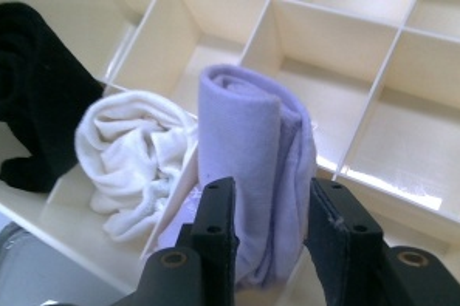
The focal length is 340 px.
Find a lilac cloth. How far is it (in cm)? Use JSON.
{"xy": [256, 139], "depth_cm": 8.7}
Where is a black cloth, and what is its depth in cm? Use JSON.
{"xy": [34, 88], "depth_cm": 13.4}
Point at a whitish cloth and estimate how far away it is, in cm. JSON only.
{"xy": [137, 130], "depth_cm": 14.6}
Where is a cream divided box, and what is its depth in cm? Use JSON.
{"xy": [428, 81], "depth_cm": 15.4}
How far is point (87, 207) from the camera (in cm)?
17.6
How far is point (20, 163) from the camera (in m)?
0.16
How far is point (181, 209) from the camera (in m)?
0.14
